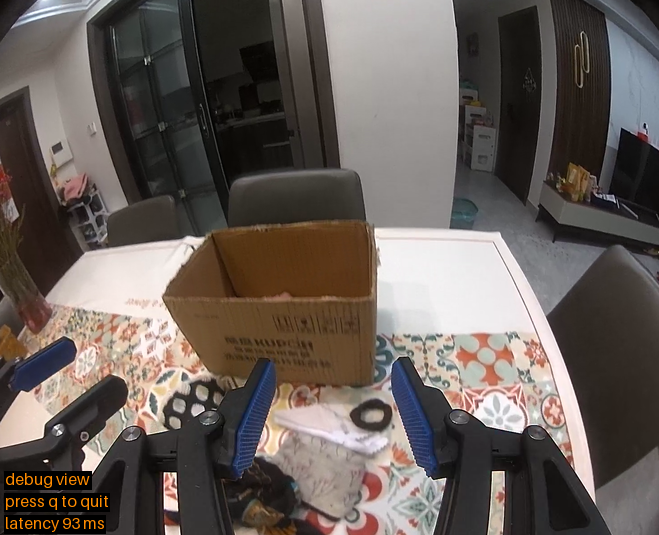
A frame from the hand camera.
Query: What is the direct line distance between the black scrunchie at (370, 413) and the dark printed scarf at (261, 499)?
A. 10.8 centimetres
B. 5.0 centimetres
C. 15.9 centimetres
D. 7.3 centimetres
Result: C. 15.9 centimetres
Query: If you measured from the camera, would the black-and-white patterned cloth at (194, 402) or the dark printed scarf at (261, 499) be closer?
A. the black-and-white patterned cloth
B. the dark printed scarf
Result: B. the dark printed scarf
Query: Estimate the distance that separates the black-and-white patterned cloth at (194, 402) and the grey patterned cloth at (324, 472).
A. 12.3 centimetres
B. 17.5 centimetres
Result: B. 17.5 centimetres
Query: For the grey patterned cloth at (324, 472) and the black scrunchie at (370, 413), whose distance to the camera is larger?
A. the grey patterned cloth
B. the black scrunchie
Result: B. the black scrunchie
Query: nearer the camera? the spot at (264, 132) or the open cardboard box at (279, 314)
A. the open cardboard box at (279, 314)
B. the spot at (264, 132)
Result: A. the open cardboard box at (279, 314)
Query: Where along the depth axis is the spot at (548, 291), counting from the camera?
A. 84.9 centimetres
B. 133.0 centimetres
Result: B. 133.0 centimetres
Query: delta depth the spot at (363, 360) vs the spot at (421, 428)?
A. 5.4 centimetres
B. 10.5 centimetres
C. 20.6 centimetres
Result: C. 20.6 centimetres
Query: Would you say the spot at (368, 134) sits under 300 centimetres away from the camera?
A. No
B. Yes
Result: B. Yes
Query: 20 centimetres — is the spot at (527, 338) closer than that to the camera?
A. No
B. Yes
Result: A. No
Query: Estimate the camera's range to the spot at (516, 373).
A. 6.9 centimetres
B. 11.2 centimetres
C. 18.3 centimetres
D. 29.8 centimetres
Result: D. 29.8 centimetres
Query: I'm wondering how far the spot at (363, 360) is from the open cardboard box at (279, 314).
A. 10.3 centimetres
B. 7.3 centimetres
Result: A. 10.3 centimetres
